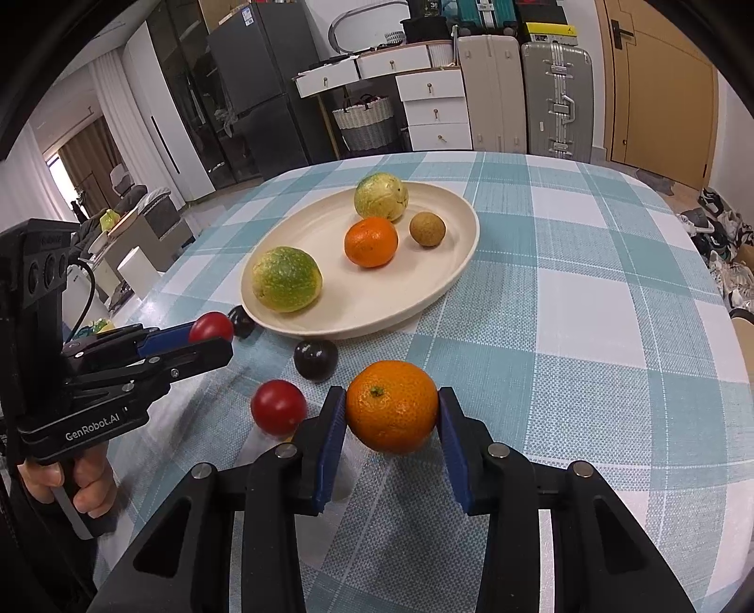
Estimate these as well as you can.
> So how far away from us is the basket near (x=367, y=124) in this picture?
141.7 cm
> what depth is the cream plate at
20.4 cm
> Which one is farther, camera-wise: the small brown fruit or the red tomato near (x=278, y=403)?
The small brown fruit
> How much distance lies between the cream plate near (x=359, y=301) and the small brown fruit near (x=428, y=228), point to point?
7.5 cm
